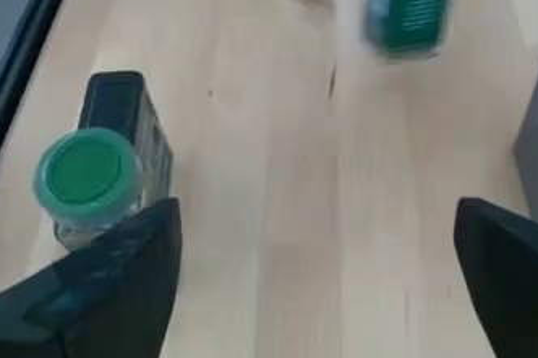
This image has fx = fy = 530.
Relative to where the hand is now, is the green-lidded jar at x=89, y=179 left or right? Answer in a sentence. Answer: From the hand's current position, the green-lidded jar at x=89, y=179 is to the left.
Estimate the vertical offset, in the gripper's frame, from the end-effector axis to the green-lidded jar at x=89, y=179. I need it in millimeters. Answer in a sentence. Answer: The up/down move of the end effector in its own frame that lines it up with the green-lidded jar at x=89, y=179 is 38 millimetres down.
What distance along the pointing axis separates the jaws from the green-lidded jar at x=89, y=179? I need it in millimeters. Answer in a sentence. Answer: The forward offset of the green-lidded jar at x=89, y=179 from the gripper's fingertips along the tool axis is 103 millimetres.
